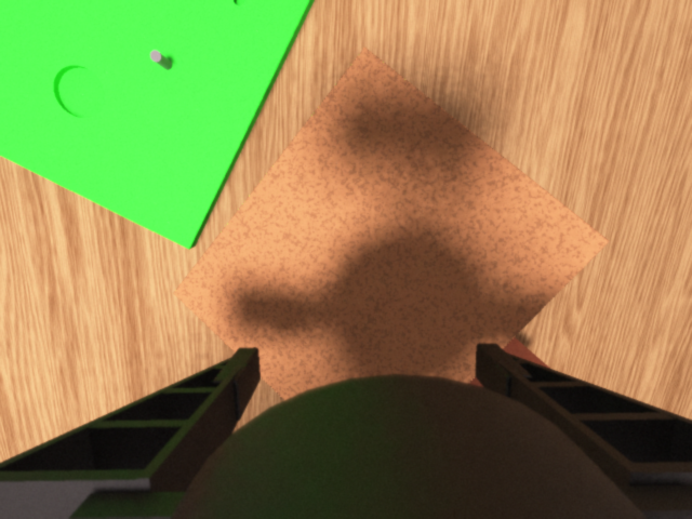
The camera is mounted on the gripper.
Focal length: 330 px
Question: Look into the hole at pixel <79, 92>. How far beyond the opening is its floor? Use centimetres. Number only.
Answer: 0.4

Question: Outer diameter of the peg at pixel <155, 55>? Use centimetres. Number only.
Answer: 0.5

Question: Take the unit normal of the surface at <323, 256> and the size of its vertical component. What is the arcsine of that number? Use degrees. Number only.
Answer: 72

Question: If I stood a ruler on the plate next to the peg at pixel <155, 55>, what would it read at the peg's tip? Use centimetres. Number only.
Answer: 1.2

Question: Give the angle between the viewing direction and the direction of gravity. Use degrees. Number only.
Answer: 14

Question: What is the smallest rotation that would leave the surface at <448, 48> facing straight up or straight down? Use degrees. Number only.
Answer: 0

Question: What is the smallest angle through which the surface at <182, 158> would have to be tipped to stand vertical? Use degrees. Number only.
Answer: 90

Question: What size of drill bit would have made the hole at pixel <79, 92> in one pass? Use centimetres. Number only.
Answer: 2.5

